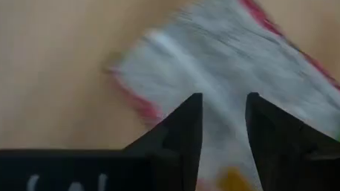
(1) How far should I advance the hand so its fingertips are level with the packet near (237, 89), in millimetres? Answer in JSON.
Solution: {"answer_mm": 38}
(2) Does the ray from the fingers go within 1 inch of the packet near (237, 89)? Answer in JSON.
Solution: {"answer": true}
